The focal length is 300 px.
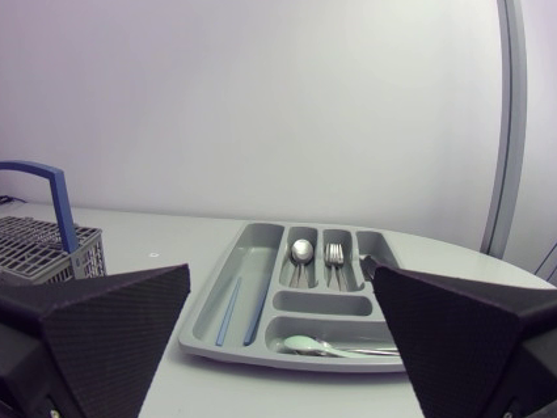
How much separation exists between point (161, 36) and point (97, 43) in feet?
0.727

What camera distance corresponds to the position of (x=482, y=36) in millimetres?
658

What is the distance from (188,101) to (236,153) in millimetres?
195

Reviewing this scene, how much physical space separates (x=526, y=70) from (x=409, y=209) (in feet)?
1.705

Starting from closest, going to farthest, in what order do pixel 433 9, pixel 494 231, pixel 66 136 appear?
pixel 494 231 → pixel 433 9 → pixel 66 136

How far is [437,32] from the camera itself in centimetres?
66.6

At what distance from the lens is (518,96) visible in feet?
1.589

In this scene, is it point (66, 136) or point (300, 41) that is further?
point (66, 136)

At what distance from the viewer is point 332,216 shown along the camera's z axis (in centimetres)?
82.3

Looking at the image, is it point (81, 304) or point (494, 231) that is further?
point (494, 231)

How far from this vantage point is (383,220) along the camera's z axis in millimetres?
827

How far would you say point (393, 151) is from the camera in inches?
30.33

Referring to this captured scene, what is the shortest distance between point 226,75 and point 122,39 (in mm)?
344

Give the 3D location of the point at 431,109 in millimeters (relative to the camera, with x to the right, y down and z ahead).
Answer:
(436, -281, 735)

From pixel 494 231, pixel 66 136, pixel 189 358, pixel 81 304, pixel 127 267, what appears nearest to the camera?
pixel 81 304

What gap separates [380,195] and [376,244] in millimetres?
272

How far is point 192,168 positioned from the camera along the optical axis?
2.564ft

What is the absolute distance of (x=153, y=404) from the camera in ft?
0.738

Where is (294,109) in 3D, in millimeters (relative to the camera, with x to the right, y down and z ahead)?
(40, -257, 739)

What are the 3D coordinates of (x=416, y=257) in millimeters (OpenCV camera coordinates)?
(297, 108, 593)

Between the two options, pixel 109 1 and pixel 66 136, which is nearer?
pixel 109 1

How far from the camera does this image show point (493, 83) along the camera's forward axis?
70.3 cm

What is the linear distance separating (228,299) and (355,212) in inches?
19.94
